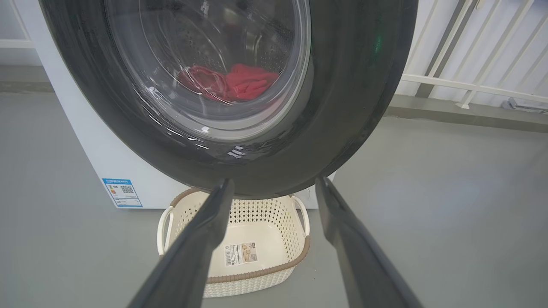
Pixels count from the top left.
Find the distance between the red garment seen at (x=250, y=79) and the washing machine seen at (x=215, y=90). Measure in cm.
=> 8 cm
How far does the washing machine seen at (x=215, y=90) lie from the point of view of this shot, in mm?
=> 474 mm
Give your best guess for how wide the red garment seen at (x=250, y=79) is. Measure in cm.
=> 7 cm
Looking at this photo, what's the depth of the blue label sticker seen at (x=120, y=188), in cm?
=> 53 cm
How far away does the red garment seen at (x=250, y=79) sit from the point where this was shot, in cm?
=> 46 cm
